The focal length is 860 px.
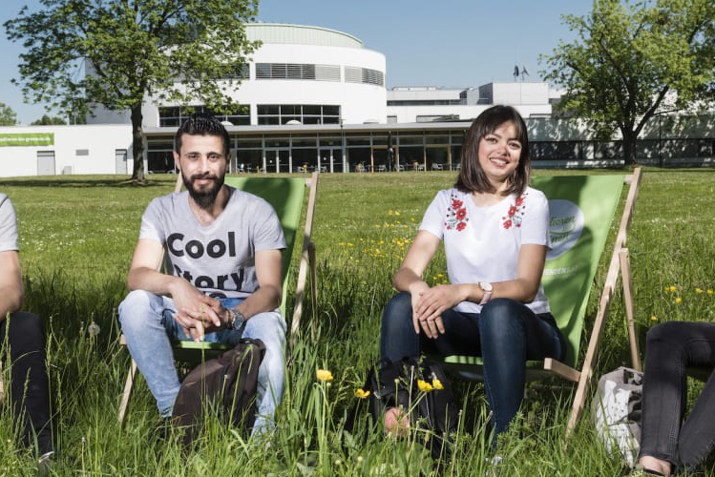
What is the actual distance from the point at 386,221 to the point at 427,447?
955 cm

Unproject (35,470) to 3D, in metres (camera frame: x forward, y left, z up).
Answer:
(2.28, 0.83, -0.60)

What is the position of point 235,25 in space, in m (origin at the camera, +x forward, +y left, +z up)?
(29.45, 4.21, 7.36)

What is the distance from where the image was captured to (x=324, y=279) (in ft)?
17.5

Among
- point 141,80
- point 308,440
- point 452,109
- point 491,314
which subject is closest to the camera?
point 308,440

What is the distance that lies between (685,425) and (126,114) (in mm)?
64258

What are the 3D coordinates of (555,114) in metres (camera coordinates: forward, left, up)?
(57.44, -13.34, 8.35)

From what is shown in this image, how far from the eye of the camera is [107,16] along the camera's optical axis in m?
28.2

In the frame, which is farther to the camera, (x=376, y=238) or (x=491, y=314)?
(x=376, y=238)

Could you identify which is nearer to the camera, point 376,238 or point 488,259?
point 488,259

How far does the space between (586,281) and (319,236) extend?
6555 millimetres

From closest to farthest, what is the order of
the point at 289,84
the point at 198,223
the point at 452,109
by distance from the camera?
the point at 198,223
the point at 289,84
the point at 452,109

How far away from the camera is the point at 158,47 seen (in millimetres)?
28675

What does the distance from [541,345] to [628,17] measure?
45211 mm

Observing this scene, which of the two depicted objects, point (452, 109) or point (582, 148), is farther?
point (452, 109)

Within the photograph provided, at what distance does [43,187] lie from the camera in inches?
1225

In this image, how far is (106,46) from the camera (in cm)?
2722

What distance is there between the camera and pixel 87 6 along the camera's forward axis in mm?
28642

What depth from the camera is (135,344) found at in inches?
120

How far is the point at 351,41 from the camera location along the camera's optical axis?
63035 millimetres

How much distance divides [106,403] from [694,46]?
47692 mm

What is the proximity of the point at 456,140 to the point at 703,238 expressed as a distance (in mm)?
52280

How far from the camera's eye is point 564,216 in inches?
148
